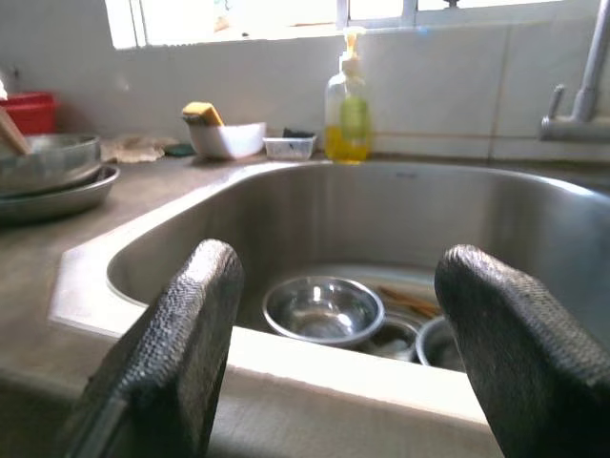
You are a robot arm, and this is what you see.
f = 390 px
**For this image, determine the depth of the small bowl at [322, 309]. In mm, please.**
Its depth is about 566 millimeters.

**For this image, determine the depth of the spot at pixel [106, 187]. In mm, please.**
Its depth is about 404 millimeters.

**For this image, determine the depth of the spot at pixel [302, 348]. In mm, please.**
Its depth is about 179 millimeters.

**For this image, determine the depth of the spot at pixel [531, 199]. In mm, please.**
Its depth is about 510 millimeters.

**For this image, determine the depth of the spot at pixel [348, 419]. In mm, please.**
Its depth is about 143 millimeters.

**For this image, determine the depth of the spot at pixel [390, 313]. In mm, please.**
Its depth is about 582 millimeters.

